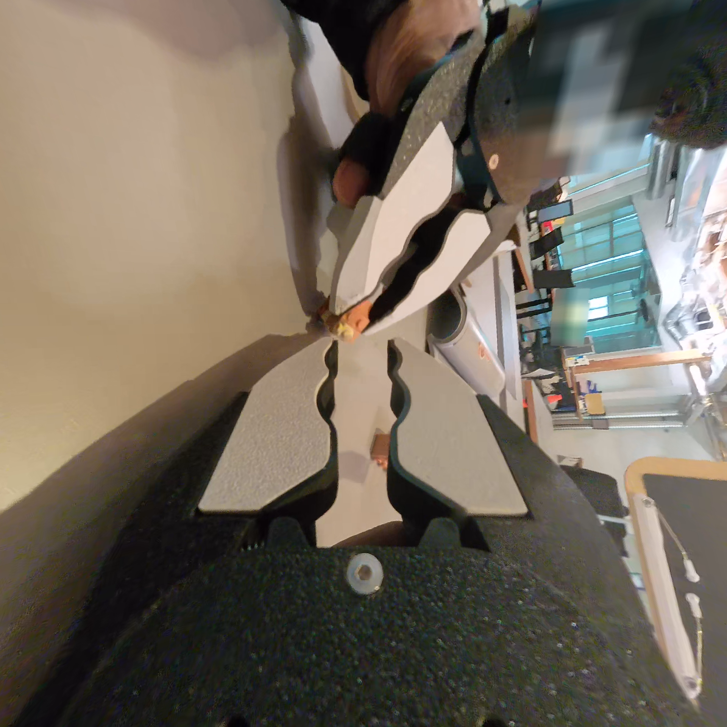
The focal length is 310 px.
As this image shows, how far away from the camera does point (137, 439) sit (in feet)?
0.320

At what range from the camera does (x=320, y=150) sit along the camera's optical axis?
19.8cm

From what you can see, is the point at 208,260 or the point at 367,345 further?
the point at 367,345

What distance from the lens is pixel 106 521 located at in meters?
0.089

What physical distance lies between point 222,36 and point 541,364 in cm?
478.3

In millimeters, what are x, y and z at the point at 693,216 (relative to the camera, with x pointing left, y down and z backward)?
(-5275, -2355, -4870)

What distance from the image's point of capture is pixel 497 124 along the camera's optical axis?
0.453ft

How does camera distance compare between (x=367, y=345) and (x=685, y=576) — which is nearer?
(x=367, y=345)

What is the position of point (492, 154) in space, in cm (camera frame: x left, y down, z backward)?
(-6.1, -9.9, -14.4)

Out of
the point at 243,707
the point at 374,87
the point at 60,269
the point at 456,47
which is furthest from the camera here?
the point at 374,87

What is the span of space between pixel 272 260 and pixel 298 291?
0.067 feet

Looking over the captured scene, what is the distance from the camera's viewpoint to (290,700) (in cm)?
3.8

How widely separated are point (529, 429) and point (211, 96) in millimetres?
1784

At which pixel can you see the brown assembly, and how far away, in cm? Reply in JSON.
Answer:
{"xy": [356, 319], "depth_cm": 15.7}

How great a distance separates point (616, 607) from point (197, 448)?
88 millimetres

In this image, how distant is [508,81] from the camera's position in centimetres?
13.1

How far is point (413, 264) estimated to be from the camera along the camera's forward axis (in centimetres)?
16.6

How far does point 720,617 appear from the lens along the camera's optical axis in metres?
0.366
